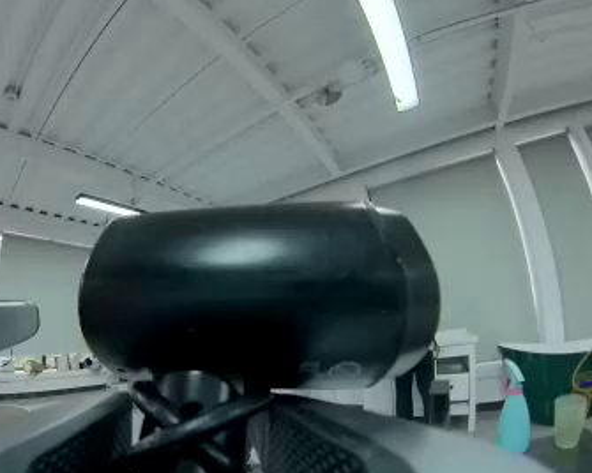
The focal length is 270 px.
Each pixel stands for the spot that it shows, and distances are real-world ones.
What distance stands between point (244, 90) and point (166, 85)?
60.9cm

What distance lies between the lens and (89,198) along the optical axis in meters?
2.216

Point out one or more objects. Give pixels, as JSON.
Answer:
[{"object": "black hair dryer", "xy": [253, 292]}]

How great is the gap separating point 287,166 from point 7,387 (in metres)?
4.677

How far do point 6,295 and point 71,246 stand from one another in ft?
4.436

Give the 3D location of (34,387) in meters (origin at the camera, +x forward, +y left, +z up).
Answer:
(2.050, 3.358, -2.073)

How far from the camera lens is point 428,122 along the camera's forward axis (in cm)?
281.3

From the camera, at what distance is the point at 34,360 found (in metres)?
2.249

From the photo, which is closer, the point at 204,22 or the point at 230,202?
the point at 204,22

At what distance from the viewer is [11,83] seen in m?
1.067

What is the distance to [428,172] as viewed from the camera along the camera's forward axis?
10.115ft

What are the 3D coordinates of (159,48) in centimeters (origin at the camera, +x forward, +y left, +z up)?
(141.7, 78.0, 127.8)

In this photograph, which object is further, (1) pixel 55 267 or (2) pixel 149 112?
(1) pixel 55 267

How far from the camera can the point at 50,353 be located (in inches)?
100.73

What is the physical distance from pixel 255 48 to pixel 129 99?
1029 mm

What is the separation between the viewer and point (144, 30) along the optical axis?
49.63 inches

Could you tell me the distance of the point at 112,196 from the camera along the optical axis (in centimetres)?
300.0

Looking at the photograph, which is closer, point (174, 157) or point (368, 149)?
point (174, 157)
